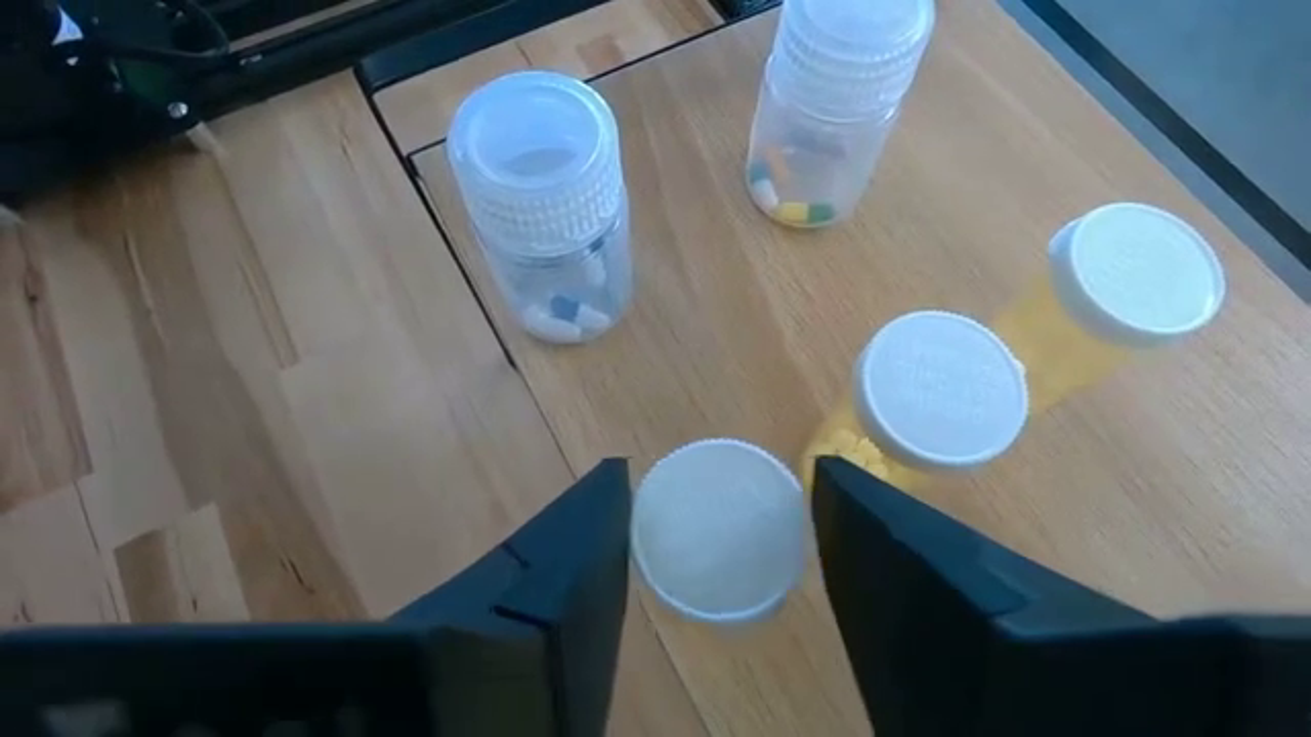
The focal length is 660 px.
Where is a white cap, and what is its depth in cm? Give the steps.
Pixel: (939, 387)
Endpoints: (855, 389), (1025, 389)
Apparent size = 1025 - 855 = 170 px
Actual size ~ 2.7 cm
Distance = focal length * actual size / apparent size = 660 * 2.7 / 170 = 10.5 cm
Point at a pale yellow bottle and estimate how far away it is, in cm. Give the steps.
Pixel: (1127, 295)
Endpoints: (1067, 226), (1133, 353)
Apparent size = sqrt((1133 - 1067)**2 + (353 - 226)**2) = 143 px
Actual size ~ 2.5 cm
Distance = focal length * actual size / apparent size = 660 * 2.5 / 143 = 11.5 cm
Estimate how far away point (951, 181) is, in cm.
19.3
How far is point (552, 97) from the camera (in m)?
0.13
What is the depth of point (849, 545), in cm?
8.8
